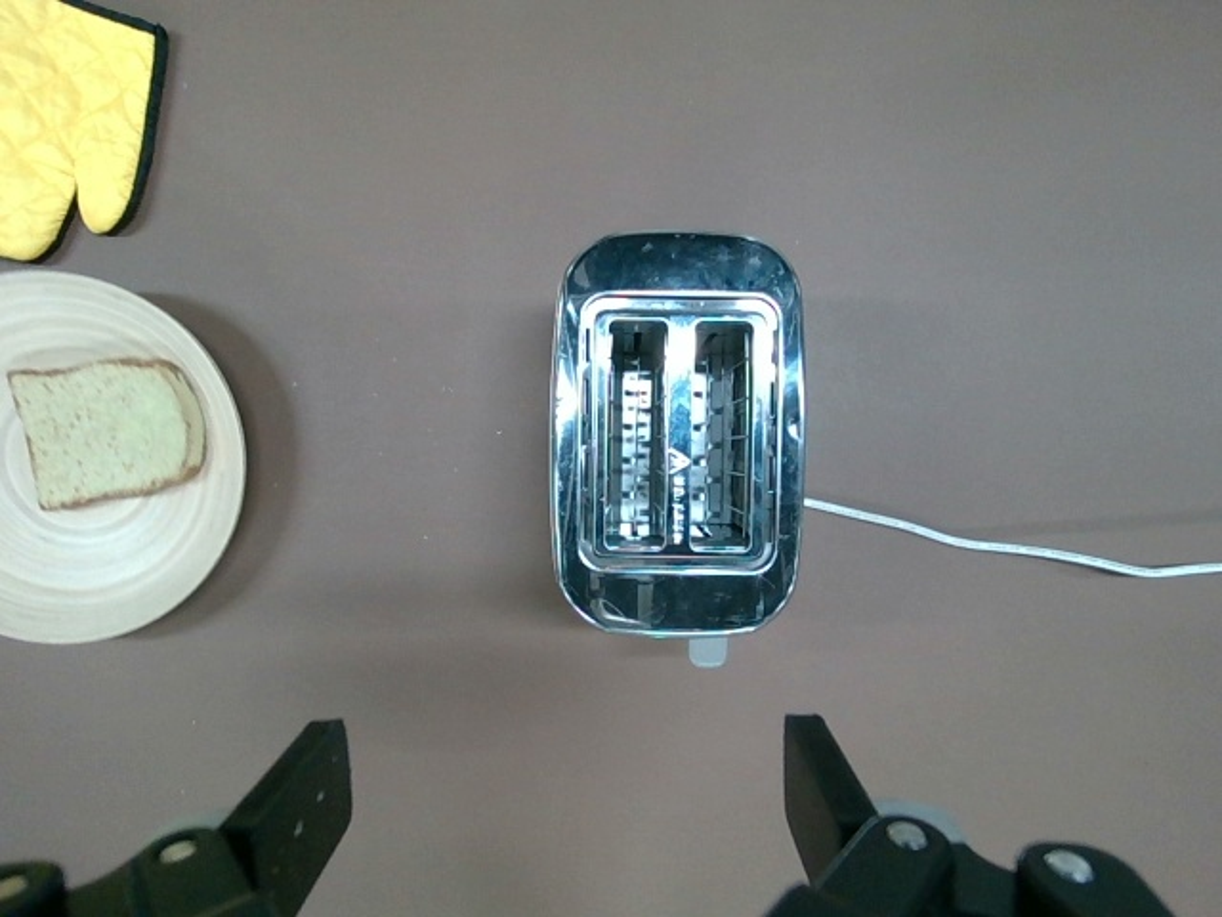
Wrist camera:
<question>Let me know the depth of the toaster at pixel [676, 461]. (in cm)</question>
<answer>44.8</answer>
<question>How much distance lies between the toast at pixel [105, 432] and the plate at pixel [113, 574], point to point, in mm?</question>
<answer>119</answer>
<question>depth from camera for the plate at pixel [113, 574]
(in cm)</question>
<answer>61.6</answer>
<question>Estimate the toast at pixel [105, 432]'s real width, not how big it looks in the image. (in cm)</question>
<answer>15.4</answer>
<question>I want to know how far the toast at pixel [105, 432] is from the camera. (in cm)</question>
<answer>61.9</answer>
